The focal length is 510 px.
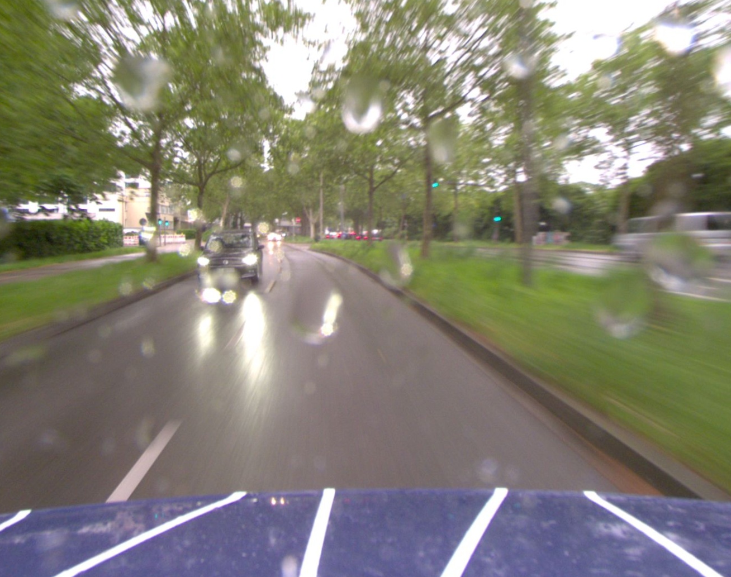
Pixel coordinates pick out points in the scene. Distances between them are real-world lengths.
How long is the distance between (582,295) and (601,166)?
28185 millimetres

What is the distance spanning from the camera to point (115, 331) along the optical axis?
28.4 feet

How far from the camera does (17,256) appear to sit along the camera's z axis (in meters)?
25.5

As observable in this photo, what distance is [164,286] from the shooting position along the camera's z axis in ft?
46.2

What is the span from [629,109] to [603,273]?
2091 cm

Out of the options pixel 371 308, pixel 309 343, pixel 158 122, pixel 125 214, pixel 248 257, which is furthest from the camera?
pixel 125 214

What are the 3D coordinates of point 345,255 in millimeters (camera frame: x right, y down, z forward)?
(-1091, -1653, 24911)

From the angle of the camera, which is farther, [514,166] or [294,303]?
[514,166]

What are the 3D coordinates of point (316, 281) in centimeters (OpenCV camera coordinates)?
(-159, -25, 1576)

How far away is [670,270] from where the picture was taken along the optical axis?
6336mm

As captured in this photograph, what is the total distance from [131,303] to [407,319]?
22.1ft

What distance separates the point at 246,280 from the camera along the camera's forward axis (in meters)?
14.6

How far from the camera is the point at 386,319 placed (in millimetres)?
8896

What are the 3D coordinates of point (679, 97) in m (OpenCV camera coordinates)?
(3.64, -2.24, 6.02)

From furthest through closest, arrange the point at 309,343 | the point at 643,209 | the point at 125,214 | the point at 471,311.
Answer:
the point at 125,214
the point at 643,209
the point at 471,311
the point at 309,343

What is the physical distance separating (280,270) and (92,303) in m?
9.78

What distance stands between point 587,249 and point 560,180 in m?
11.3

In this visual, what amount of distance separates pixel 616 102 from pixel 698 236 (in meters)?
12.3

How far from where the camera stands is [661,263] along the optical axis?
6388 millimetres

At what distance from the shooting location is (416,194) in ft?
219

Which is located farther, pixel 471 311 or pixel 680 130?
pixel 471 311

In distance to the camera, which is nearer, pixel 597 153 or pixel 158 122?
pixel 158 122

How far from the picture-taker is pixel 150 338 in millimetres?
8068
